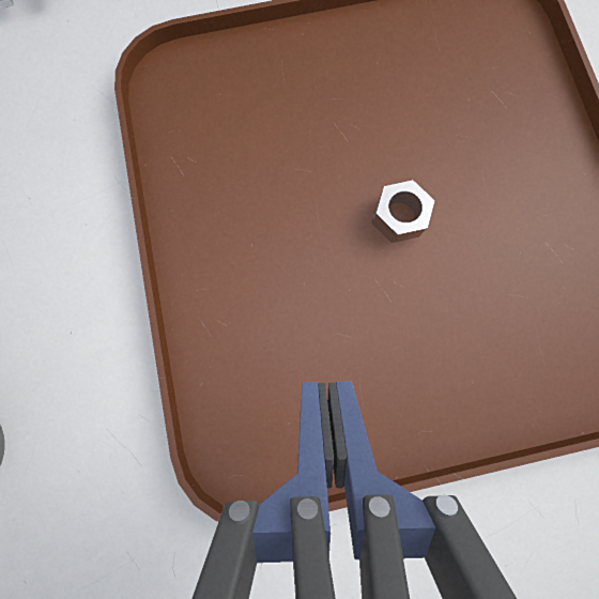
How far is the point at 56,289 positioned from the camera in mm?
196

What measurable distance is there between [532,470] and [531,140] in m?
0.17

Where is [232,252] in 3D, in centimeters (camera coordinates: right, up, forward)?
(-3.5, 2.4, 19.6)

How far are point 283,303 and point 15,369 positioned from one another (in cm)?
13.9

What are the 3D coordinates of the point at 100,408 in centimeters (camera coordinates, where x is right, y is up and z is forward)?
(-9.8, -5.3, 18.6)

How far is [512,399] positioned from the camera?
0.599 ft

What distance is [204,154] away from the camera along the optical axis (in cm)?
20.7

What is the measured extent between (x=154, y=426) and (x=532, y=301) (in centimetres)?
19.8

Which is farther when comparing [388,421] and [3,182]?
[3,182]

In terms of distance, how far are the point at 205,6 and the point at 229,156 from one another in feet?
0.34

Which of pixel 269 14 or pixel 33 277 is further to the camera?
pixel 269 14

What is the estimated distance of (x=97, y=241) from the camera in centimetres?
20.1

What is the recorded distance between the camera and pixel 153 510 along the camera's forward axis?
0.18m

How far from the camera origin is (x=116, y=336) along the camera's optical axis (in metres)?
0.19

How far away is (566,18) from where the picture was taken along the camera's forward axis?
0.21 meters

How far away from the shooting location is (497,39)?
0.22 meters
